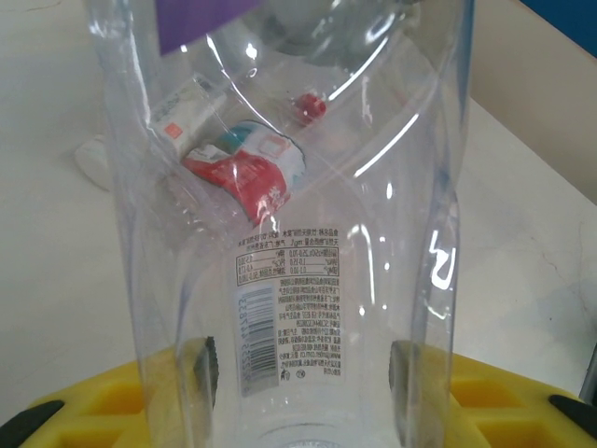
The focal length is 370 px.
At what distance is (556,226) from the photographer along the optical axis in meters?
0.475

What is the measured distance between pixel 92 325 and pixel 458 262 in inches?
13.02

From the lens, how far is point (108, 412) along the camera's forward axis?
0.064m

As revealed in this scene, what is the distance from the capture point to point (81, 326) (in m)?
0.235

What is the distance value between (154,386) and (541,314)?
0.422m

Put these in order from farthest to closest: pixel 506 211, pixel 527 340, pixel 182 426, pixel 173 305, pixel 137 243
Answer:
1. pixel 506 211
2. pixel 527 340
3. pixel 137 243
4. pixel 173 305
5. pixel 182 426

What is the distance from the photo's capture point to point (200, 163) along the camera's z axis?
0.275 metres

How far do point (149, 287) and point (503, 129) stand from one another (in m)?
0.565

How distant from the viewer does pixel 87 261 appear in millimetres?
259

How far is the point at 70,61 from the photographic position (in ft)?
1.161

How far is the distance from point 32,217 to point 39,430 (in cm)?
25.9

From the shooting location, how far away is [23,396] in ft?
0.680

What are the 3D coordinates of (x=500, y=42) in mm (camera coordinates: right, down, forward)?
(318, -286, 574)

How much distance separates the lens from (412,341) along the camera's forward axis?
30.6 cm

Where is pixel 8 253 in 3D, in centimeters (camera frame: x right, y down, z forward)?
(-19.5, 2.0, 24.4)

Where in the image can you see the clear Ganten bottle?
(290, 281)

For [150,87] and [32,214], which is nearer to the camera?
[32,214]

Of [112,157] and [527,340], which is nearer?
[112,157]
